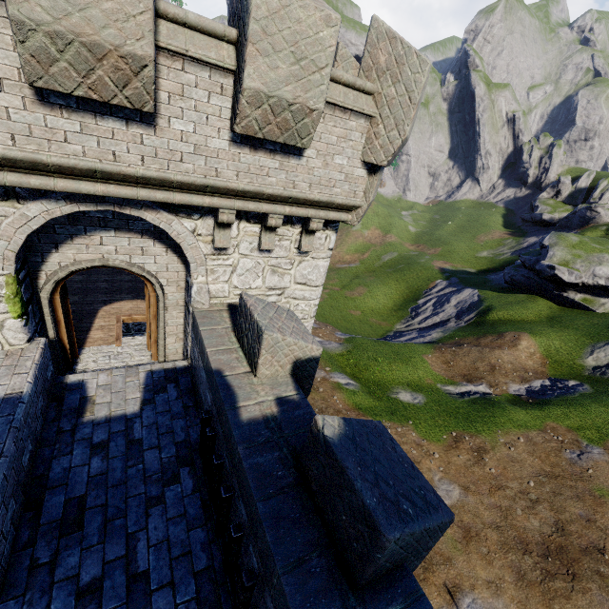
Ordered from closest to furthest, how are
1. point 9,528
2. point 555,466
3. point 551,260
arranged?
1. point 9,528
2. point 555,466
3. point 551,260

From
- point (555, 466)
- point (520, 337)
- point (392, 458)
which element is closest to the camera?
point (392, 458)

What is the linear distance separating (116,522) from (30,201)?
501 centimetres

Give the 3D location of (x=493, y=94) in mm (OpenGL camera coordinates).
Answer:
(47221, 52455, -76125)

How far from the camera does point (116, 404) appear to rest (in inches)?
241

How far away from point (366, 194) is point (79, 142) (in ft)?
17.0

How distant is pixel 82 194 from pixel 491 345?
34447 millimetres

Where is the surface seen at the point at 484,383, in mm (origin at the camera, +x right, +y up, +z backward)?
(15647, -6894, -26422)

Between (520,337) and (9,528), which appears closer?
(9,528)

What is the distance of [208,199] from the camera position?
548 cm

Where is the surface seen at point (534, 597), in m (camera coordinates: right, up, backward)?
(10.11, -12.87, -13.39)

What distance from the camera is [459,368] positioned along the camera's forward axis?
28.8m

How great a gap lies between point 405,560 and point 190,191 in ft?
19.6

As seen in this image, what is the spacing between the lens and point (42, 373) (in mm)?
5531

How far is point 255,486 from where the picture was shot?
3619mm

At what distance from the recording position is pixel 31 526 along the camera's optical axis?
165 inches

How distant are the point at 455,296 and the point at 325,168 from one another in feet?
139

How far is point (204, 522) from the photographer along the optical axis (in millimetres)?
4668

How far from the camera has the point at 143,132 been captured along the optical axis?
14.8 ft

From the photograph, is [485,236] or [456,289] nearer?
[456,289]

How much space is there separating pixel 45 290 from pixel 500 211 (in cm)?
8411

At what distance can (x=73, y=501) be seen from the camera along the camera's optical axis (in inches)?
179

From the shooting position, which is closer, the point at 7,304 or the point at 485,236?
the point at 7,304
